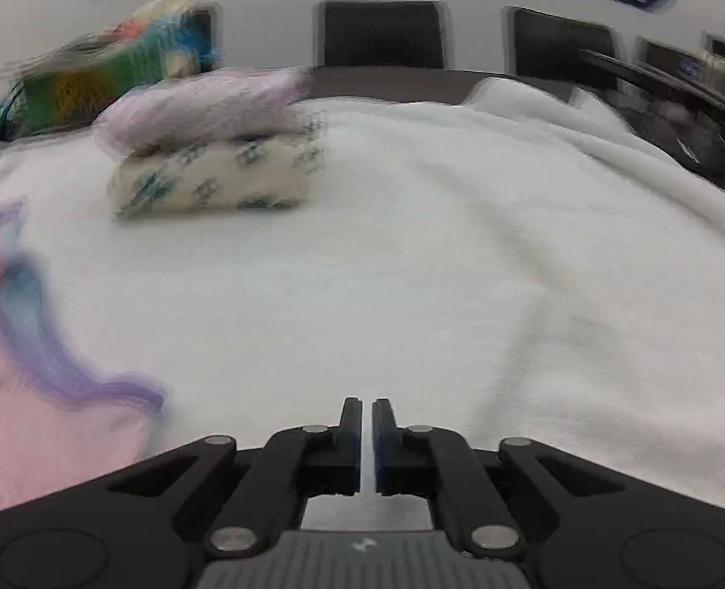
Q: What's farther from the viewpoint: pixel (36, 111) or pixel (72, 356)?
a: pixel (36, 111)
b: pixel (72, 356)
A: a
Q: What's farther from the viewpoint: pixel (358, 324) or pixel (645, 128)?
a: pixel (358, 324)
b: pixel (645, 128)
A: b
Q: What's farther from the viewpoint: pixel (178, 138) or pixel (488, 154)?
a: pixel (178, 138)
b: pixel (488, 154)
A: b
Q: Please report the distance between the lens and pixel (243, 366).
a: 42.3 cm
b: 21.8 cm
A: b
